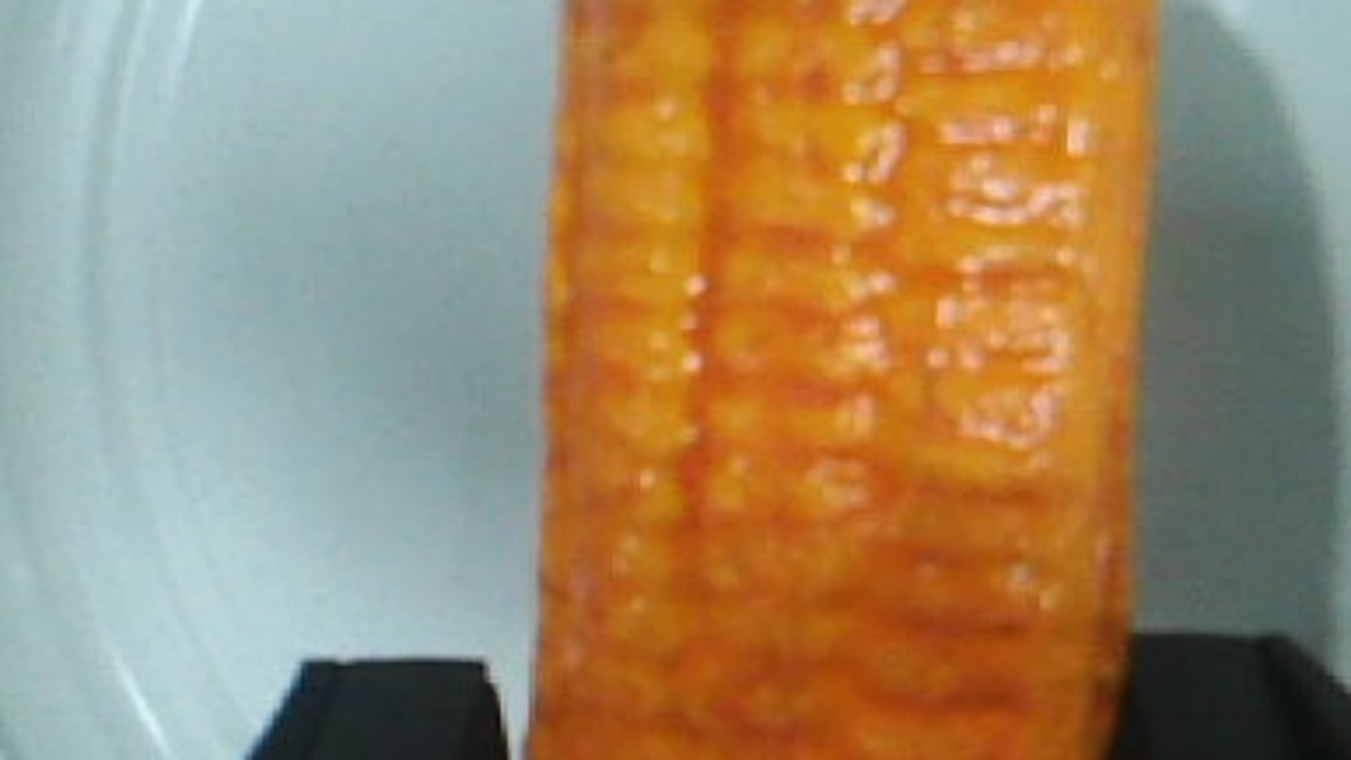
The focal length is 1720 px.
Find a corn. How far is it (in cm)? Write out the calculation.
Pixel: (848, 201)
Edge pixels: (548, 341), (1129, 367)
Size in pixels = √((1129 − 548)² + (367 − 341)²) = 582 px
Actual size ≈ 3.5 cm
Depth = focal length × actual size / size in pixels = 1720 × 3.5 / 582 = 10.3 cm
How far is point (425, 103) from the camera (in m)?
0.193
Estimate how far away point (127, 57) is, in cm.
19.8
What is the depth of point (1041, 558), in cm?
9.9
